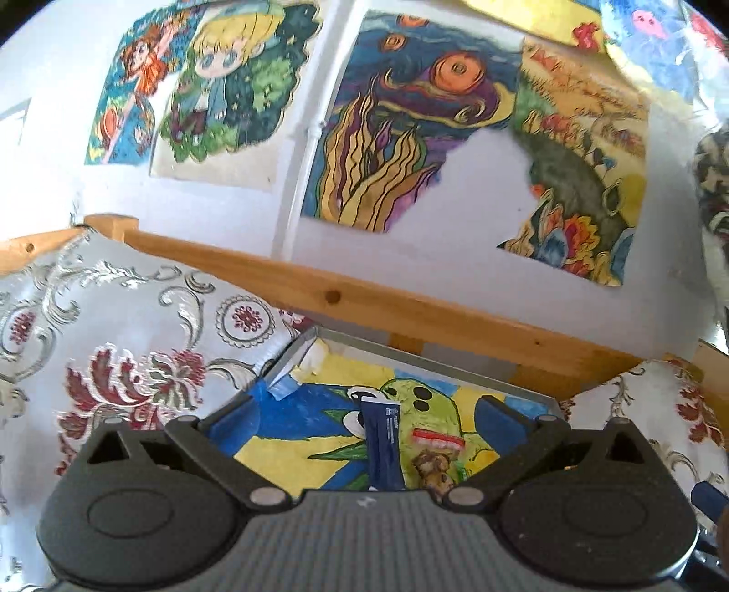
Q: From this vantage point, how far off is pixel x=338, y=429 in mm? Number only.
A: 340
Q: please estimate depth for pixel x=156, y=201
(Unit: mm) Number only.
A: 496
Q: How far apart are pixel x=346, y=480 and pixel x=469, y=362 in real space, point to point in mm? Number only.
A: 242
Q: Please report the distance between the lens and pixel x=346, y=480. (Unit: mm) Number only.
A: 284
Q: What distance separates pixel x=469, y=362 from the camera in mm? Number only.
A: 445
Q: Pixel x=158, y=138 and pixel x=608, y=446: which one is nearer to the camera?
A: pixel x=608, y=446
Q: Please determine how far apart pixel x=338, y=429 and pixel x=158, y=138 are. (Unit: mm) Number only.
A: 574
